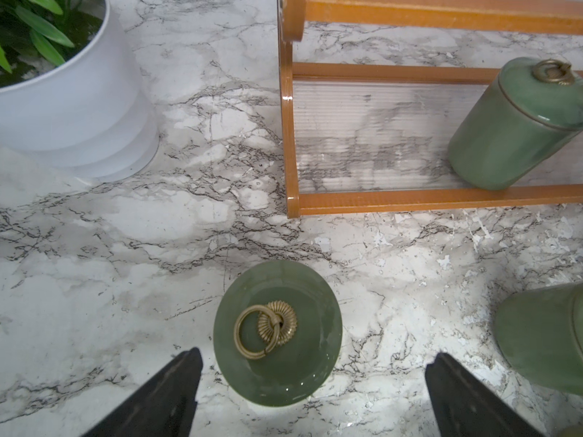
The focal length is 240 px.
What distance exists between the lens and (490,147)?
0.206 metres

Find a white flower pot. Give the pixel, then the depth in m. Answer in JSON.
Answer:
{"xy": [54, 95], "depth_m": 0.166}

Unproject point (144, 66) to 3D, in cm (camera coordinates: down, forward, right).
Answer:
(-17.6, 32.2, -17.9)

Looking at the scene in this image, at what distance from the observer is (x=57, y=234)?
0.800ft

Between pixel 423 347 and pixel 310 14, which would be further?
pixel 423 347

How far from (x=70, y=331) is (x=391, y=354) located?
26.8 centimetres

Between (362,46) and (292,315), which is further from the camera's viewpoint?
(362,46)

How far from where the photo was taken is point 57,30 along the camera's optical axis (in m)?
0.157

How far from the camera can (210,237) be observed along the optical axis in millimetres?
244

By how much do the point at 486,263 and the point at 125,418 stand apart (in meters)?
0.298

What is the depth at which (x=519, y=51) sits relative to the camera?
1.179ft

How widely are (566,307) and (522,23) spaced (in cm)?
17.8

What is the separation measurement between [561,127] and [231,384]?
0.913ft

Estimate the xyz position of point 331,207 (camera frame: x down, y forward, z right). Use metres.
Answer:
(-0.010, 0.230, 0.039)

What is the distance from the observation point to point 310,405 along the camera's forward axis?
19.4cm

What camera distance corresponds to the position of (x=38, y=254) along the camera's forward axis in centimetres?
23.7

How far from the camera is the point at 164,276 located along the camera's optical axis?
0.755 feet
